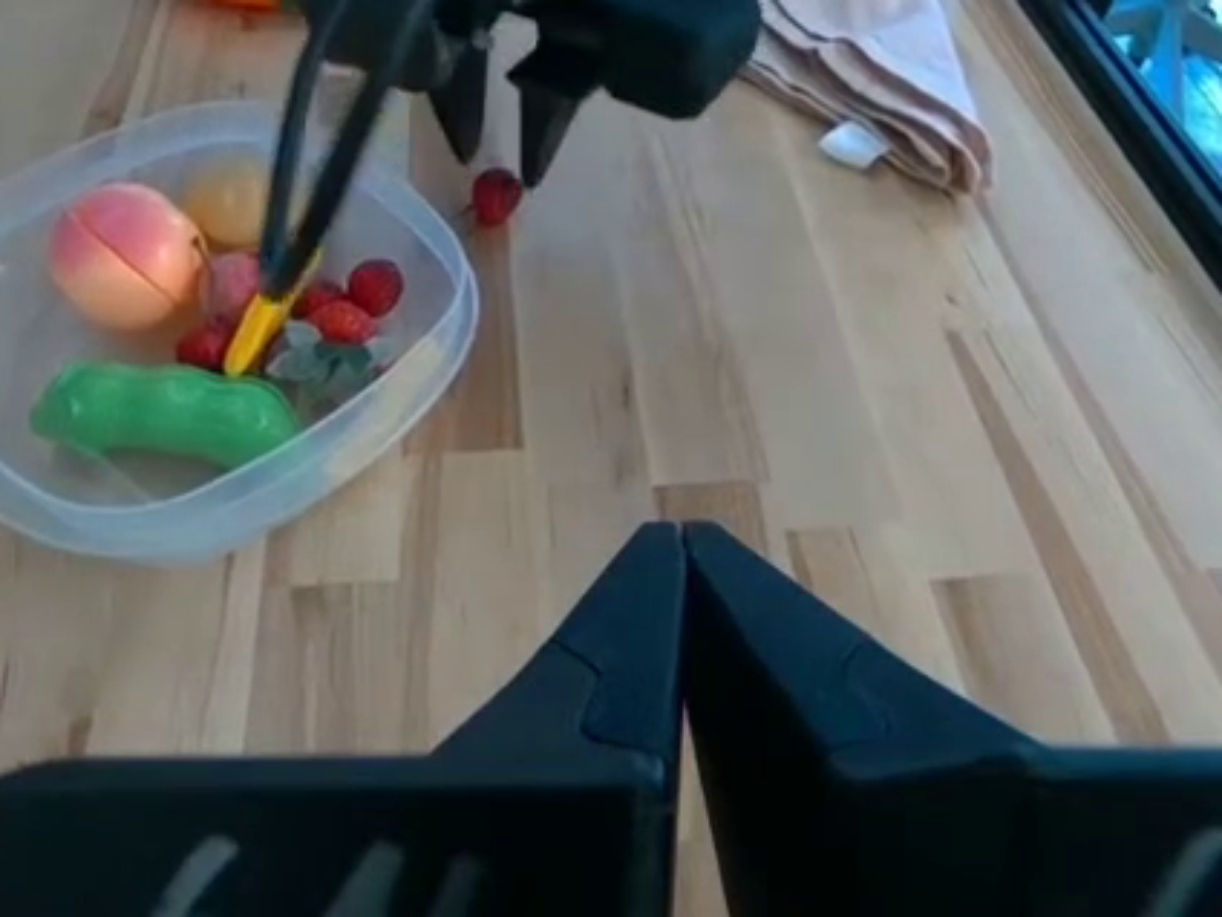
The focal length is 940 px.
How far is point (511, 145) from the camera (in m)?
0.438
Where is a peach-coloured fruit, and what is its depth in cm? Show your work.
Location: (125, 237)
Edges: (72, 204), (176, 308)
Apparent span = sqrt((176 - 72)^2 + (308 - 204)^2) = 147 px
Actual span: about 4.9 cm
Distance = focal length * actual span / apparent span = 940 * 4.9 / 147 = 31.3 cm
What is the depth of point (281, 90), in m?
0.450
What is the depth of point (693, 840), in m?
0.264
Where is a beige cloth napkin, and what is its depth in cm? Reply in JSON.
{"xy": [854, 56], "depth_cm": 47.1}
